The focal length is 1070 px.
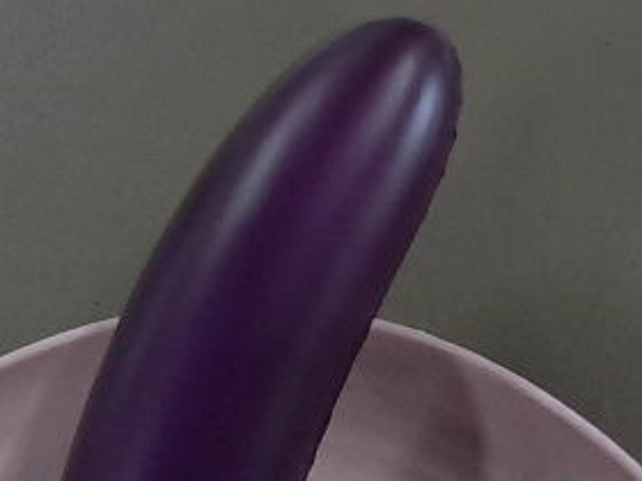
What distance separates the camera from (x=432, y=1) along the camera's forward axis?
0.28 meters

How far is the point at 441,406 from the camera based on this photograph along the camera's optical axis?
21.8 cm

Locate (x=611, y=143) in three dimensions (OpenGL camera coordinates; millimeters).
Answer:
(72, 24, -260)

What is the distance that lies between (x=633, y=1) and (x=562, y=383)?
0.10m

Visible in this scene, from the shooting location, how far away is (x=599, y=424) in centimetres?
23.6

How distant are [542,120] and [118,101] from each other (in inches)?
4.37

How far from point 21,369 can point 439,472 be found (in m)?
0.09

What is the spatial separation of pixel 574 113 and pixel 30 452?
0.489ft

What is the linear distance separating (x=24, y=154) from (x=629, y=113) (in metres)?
0.16

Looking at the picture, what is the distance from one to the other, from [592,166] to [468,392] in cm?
7.6

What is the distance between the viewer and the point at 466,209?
258 mm

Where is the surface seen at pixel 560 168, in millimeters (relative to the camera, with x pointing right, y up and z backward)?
(59, 18, -259)

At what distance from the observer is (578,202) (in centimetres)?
25.5

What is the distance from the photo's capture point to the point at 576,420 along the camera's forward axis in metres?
0.20

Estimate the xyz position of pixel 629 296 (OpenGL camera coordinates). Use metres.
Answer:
(0.071, -0.013, -0.246)

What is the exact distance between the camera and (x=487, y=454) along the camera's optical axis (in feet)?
0.71

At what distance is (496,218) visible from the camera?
257mm

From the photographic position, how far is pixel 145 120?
0.28m
